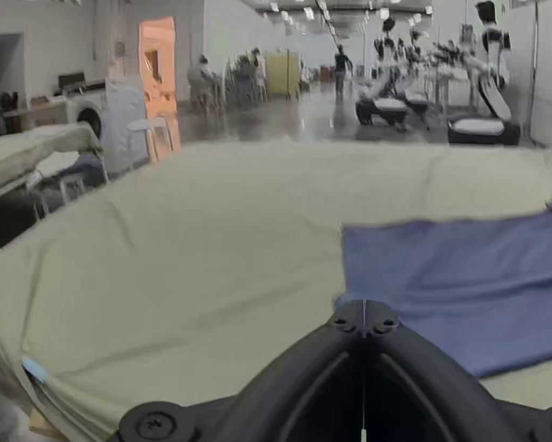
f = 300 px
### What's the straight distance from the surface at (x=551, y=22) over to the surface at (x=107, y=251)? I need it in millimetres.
3998 millimetres

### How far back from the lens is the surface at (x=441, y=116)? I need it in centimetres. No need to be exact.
433 centimetres

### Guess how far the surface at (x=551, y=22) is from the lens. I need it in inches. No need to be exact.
69 inches

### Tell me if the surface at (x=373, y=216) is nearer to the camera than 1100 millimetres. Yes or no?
yes

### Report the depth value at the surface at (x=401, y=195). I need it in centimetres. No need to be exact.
66 centimetres

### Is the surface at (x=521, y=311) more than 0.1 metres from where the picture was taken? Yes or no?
yes

